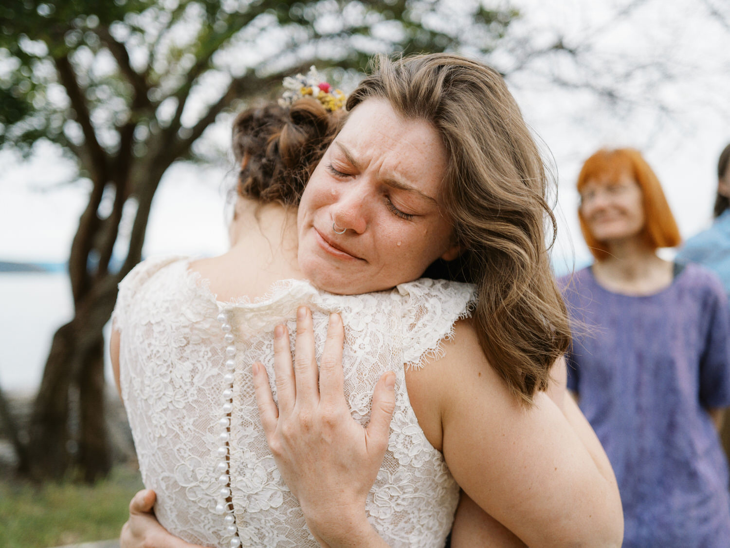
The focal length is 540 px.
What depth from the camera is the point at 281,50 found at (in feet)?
15.1

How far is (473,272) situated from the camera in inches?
54.8

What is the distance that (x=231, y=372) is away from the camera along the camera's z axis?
4.12 feet

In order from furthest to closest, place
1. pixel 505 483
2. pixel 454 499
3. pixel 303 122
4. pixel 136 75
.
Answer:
pixel 136 75 → pixel 303 122 → pixel 454 499 → pixel 505 483

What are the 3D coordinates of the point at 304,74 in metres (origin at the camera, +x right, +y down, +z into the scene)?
(-0.52, -1.73, 4.71)

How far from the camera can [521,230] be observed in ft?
4.13

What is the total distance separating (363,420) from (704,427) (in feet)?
7.43

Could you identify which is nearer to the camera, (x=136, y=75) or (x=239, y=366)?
(x=239, y=366)

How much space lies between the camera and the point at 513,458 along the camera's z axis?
112 centimetres

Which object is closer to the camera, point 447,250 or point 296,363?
point 296,363

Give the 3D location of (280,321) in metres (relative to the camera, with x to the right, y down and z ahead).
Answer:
(-0.19, 0.11, 1.24)

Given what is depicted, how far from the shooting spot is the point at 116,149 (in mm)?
5887

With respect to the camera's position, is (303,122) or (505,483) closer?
(505,483)

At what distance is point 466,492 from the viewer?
122 cm

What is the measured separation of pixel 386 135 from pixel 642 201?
224 centimetres

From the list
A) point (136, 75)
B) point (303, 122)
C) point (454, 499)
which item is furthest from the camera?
point (136, 75)

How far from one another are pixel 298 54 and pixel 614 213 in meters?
3.03

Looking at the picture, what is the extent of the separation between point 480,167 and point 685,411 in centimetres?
210

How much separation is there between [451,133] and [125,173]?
5.24m

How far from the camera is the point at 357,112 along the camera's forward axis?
4.59ft

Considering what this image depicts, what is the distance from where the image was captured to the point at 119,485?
5984mm

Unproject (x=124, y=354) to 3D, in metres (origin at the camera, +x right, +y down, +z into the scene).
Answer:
(-0.64, 0.21, 1.44)

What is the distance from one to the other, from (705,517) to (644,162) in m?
1.79
